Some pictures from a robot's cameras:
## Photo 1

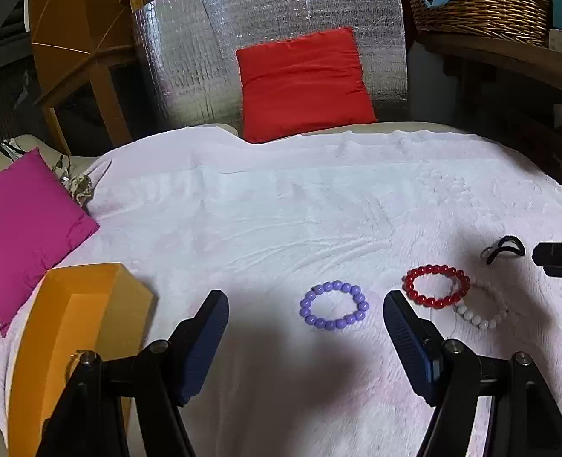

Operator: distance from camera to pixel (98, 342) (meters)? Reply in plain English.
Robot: Approximately 0.177 m.
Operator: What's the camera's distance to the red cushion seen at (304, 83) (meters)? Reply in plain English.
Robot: Somewhere near 0.707 m.
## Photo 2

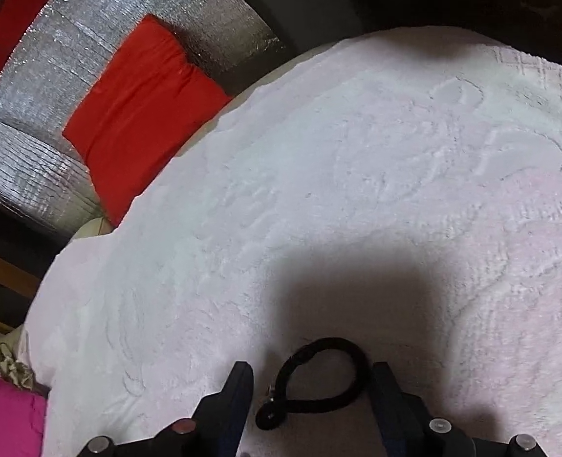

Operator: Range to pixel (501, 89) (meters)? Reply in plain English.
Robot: It's 0.149 m away.
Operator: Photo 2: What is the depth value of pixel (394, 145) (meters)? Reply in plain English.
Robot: It's roughly 0.175 m from the lens.
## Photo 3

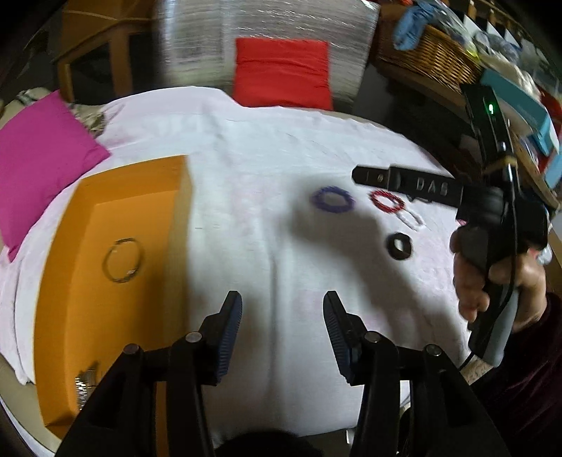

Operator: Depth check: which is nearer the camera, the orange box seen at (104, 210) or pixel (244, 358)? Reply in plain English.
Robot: Looks like pixel (244, 358).
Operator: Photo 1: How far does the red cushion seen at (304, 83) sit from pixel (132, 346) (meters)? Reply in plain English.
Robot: Looks like 0.776 m.
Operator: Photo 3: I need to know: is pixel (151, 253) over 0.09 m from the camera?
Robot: Yes.
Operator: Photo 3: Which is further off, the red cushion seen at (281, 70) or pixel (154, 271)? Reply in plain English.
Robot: Probably the red cushion seen at (281, 70).
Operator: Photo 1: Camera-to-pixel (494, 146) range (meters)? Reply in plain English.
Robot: That's 0.404 m.
